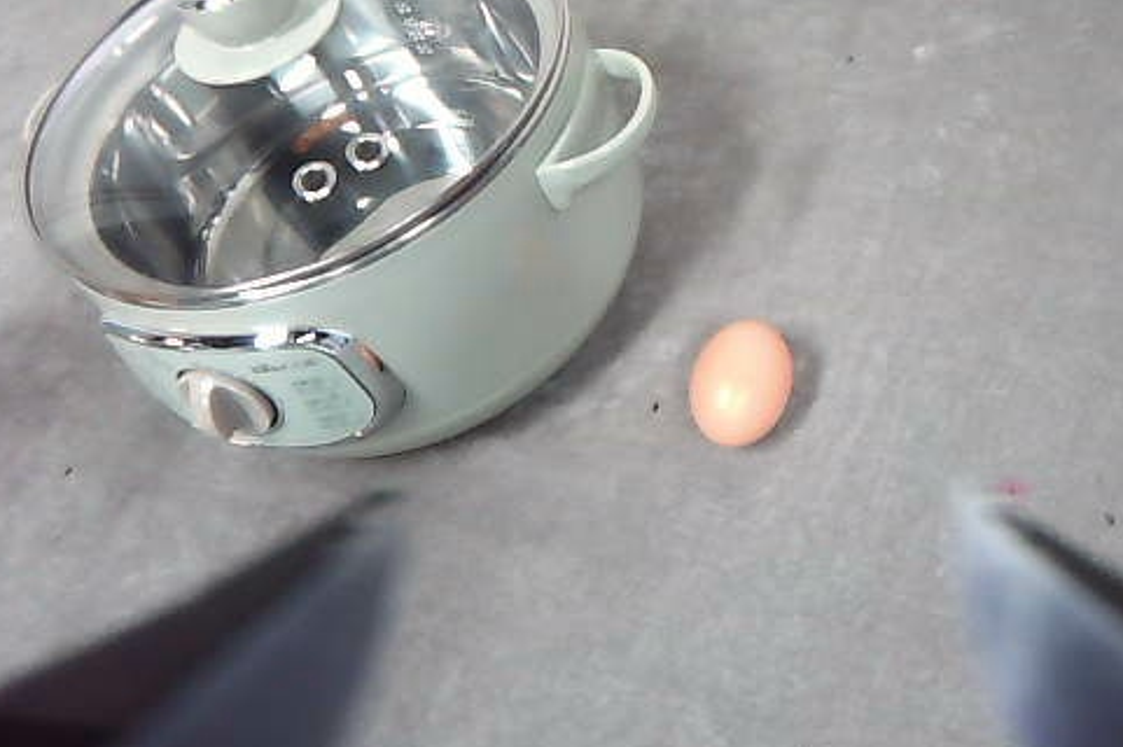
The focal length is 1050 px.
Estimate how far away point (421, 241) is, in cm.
38.3
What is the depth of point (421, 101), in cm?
52.4
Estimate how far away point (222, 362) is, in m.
0.401
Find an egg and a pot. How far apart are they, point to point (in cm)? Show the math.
Egg: at (741, 372), depth ≈ 43.4 cm
Pot: at (332, 185), depth ≈ 52.8 cm
Difference across the image ≈ 21.9 cm
Depth difference = 52.8 − 43.4 = 9.4 cm
Distance = √(difference across the image² + depth difference²) = √(21.9² + 9.4²) = 23.8 cm
